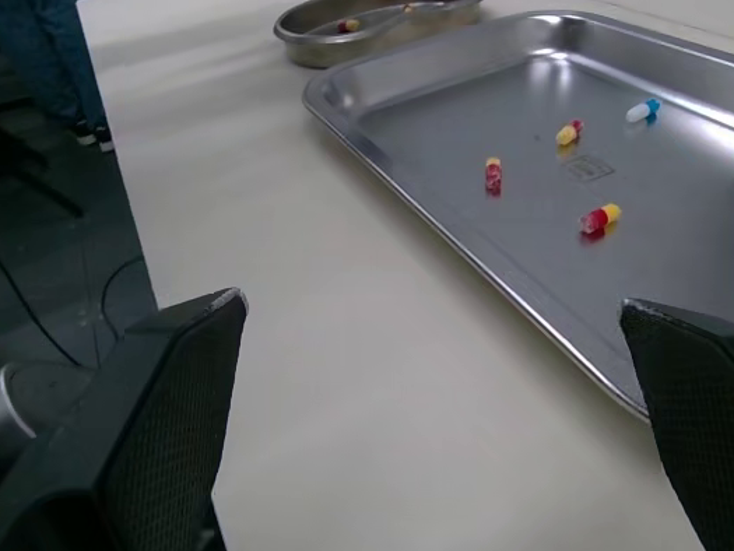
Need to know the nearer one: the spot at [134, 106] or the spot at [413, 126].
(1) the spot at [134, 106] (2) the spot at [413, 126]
(2) the spot at [413, 126]
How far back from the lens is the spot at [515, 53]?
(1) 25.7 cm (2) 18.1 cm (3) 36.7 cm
(3) 36.7 cm
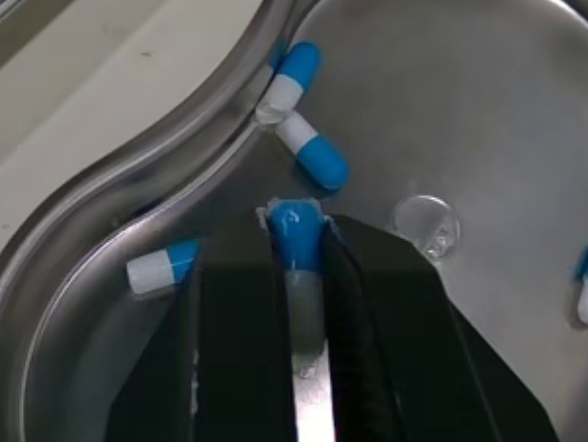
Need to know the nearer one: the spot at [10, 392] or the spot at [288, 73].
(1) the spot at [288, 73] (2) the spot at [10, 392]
(2) the spot at [10, 392]
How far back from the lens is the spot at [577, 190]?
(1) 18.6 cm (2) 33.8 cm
(1) 18.6 cm
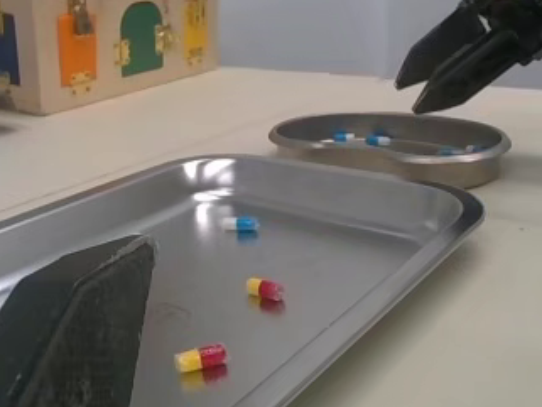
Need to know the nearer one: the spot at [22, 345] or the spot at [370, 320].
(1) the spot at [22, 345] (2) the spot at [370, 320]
(1) the spot at [22, 345]
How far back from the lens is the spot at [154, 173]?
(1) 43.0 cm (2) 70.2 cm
(1) 43.0 cm
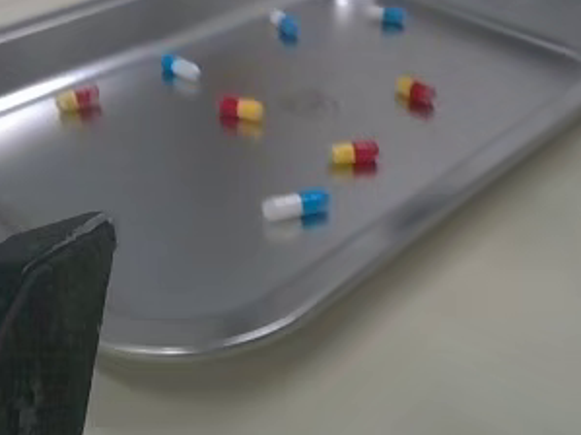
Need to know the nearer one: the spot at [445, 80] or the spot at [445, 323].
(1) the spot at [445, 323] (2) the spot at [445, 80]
(1) the spot at [445, 323]
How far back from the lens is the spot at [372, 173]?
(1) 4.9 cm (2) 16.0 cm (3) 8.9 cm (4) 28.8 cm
(4) 28.8 cm
